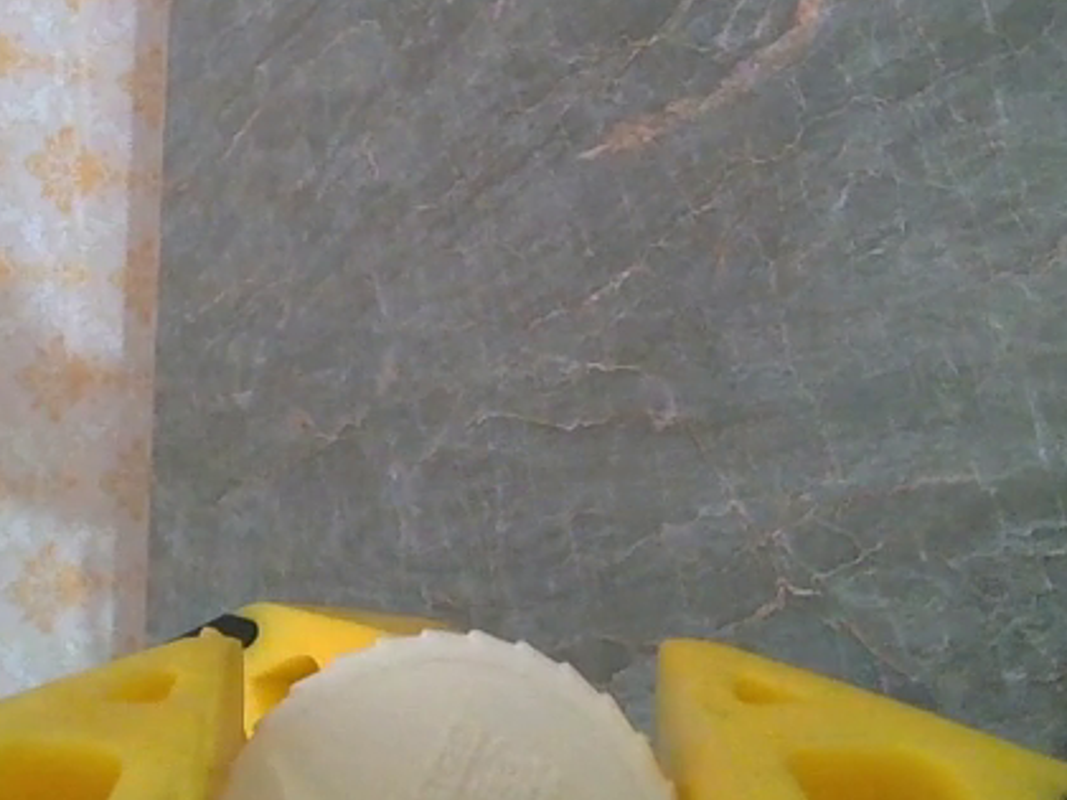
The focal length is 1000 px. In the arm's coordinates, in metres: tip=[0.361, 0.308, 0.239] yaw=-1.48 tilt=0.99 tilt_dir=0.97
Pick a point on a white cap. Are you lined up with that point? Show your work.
White cap: at (443, 780)
Spot straight below the gripper: (461, 687)
Offset right in the image ≈ 0.012 m
Offset up in the image ≈ -0.003 m
Image right, in the arm's axes = (cos(yaw), sin(yaw)) = (cos(-1.48), sin(-1.48)) = (0.091, -0.996)
Image up, in the arm's axes = (-sin(yaw), cos(yaw)) = (0.996, 0.091)
Move = offset right × image right + offset up × image up = 0.012 × (0.091, -0.996) + (-0.003) × (0.996, 0.091) = (-0.002, -0.012) m
Goal = tip + move = (0.361, 0.308) + (-0.002, -0.012) = (0.359, 0.296) m
Length of the move = √((-0.002)² + (-0.012)²) = 0.012 m
Lined up (within 0.02 m)? 0.012 < 0.02, so yes
